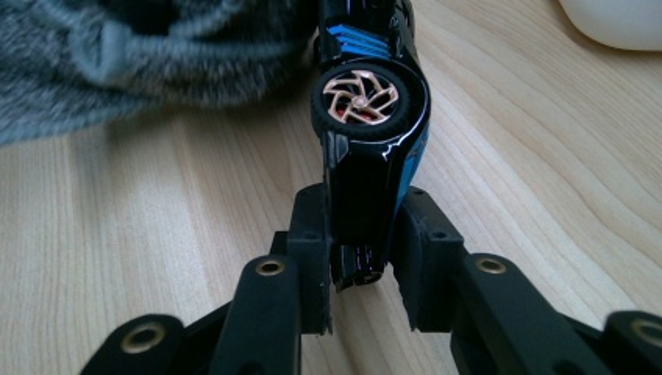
Q1. For the log: distance between the point at (105, 291) and the black-and-blue toy car at (367, 117)? A rough figure will do. Tell me briefly.
A1. Just about 11cm.

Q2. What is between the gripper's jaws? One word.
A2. Toy

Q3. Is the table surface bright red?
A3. No, it's light wood-grain.

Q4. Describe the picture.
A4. A black gripper has its jaws around a glossy black-and-blue toy with a spoked wheel, above a light wood-grain surface with a grey fuzzy cloth and part of a white object nearby.

